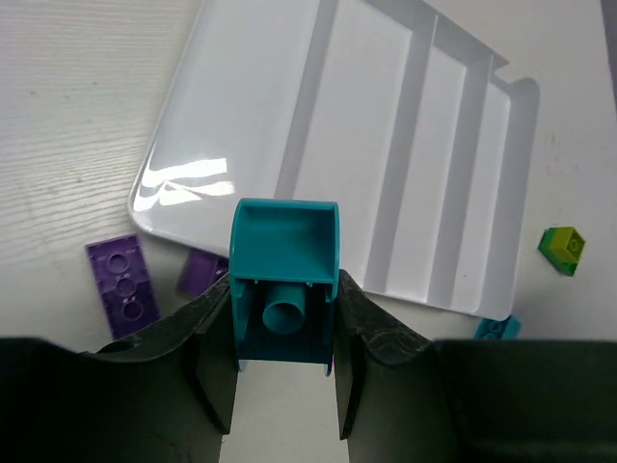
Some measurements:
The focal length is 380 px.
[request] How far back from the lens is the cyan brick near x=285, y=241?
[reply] roughly 126 mm
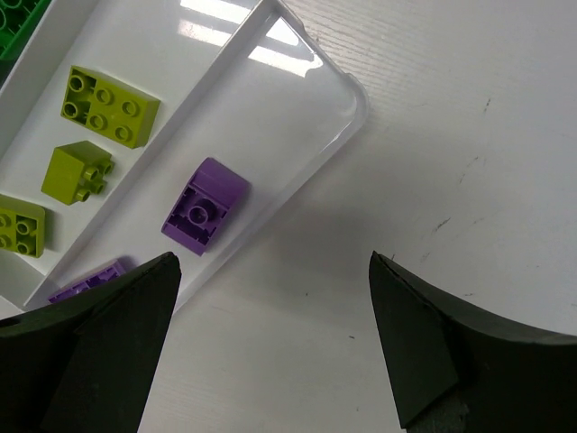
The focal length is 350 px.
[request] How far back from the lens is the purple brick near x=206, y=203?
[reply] roughly 226 mm
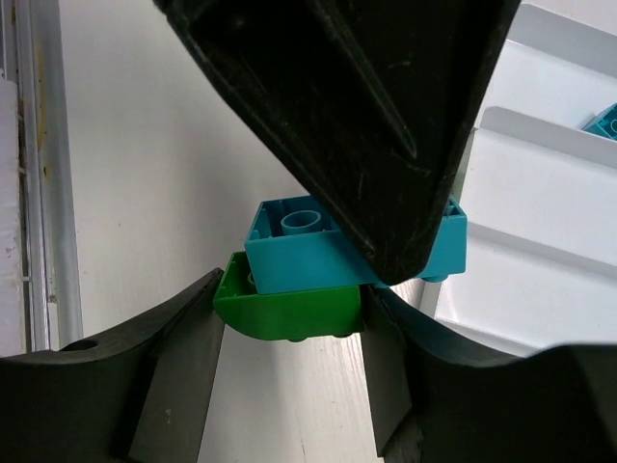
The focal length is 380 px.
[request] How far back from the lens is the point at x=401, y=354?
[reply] roughly 80 mm
